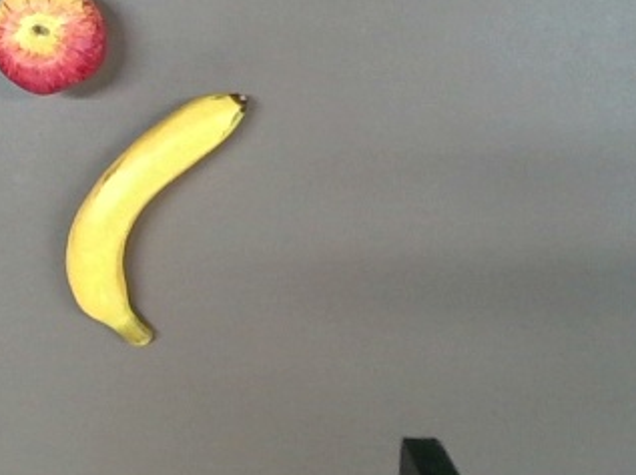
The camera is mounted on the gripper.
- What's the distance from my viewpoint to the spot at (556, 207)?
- Close to 57.6 cm.
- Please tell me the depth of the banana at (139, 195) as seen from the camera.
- Estimated at 51.0 cm.
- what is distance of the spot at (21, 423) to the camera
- 57.1 cm, roughly.
